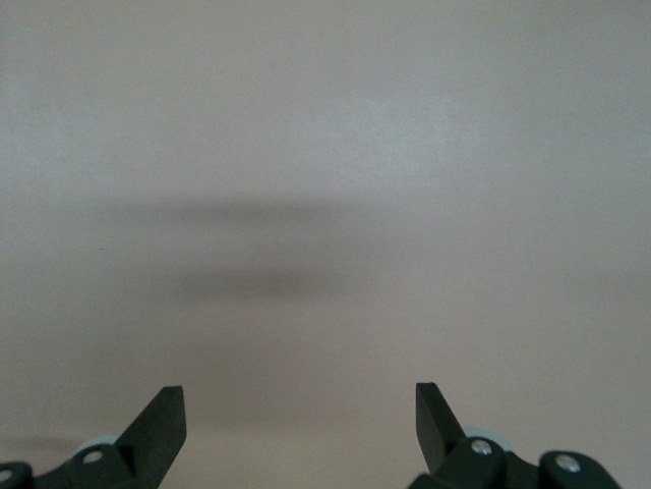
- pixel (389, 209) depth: 512 millimetres
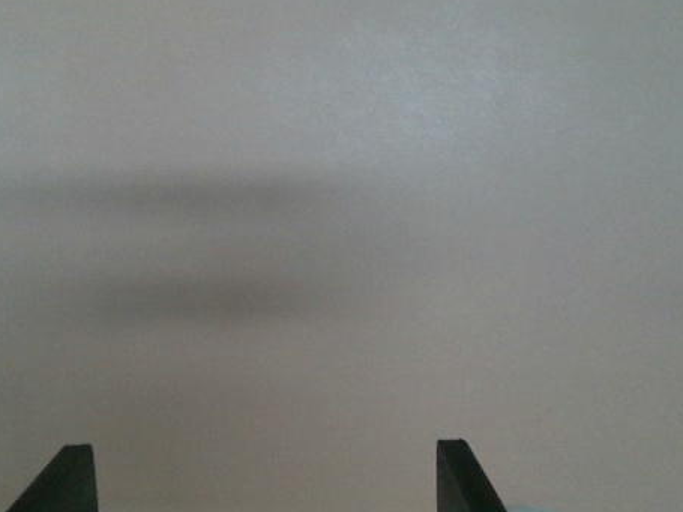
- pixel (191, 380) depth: 539 millimetres
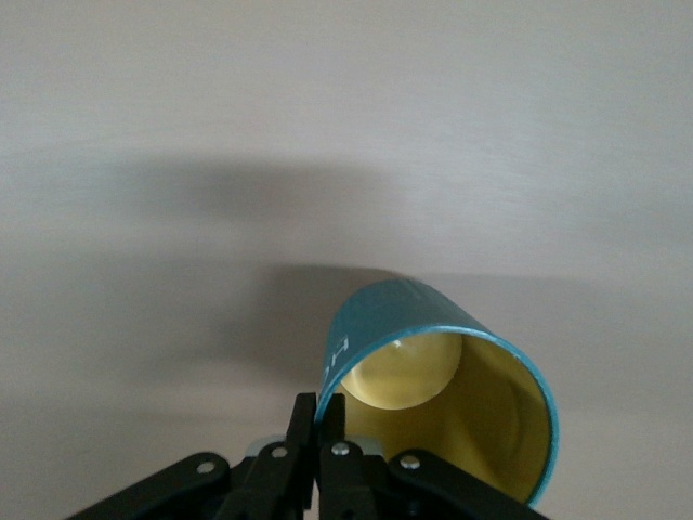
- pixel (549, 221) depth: 243 millimetres
